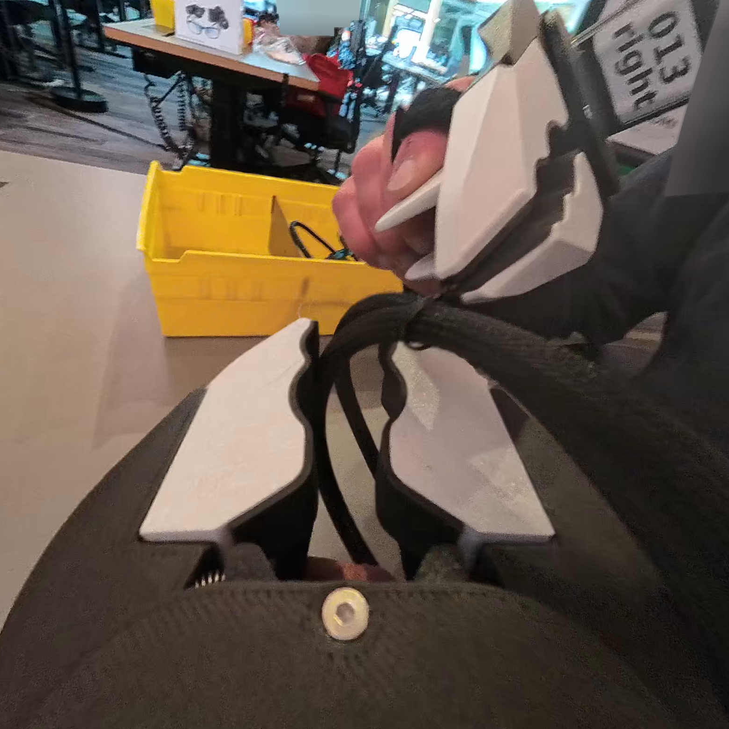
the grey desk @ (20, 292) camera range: 360 mm
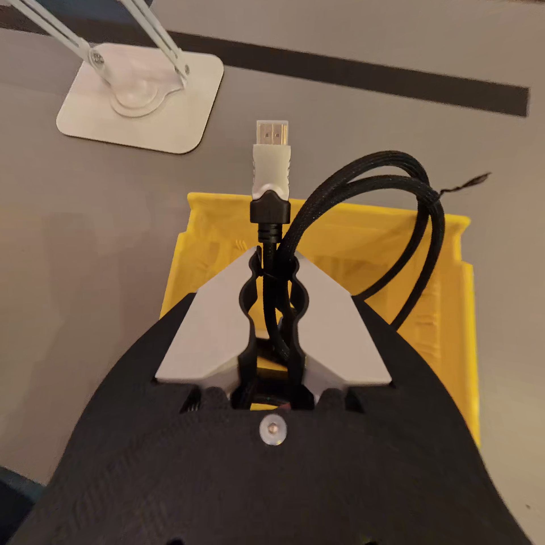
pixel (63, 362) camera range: 269 mm
